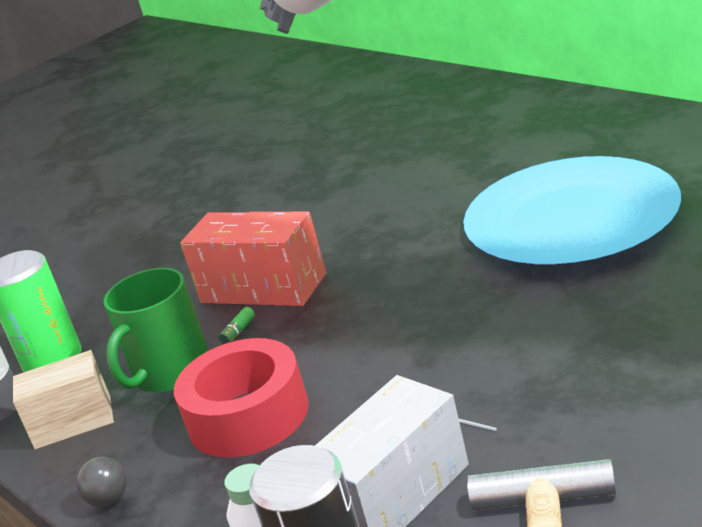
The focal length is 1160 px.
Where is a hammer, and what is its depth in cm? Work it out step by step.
Position in the image: (541, 489)
Edge pixels: (471, 506), (614, 489)
Apparent span = √((614 - 471)² + (506 - 489)²) = 144 px
True span ≈ 10.9 cm
Depth = focal length × true span / apparent span = 1160 × 10.9 / 144 = 87.8 cm
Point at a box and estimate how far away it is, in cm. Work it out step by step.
Position in the image: (398, 451)
Edge pixels: (359, 407), (436, 496)
Apparent span = √((436 - 359)² + (496 - 407)²) = 118 px
True span ≈ 9.4 cm
Depth = focal length × true span / apparent span = 1160 × 9.4 / 118 = 92.4 cm
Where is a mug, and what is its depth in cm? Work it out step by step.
Position in the image: (153, 329)
Edge pixels: (130, 276), (169, 390)
Apparent span = √((169 - 130)² + (390 - 276)²) = 120 px
True span ≈ 12.3 cm
Depth = focal length × true span / apparent span = 1160 × 12.3 / 120 = 118.9 cm
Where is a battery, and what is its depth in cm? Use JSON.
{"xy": [236, 325], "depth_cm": 120.5}
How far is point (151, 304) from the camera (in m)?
1.191
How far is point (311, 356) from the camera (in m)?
1.147
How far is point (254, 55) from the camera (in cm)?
197.2
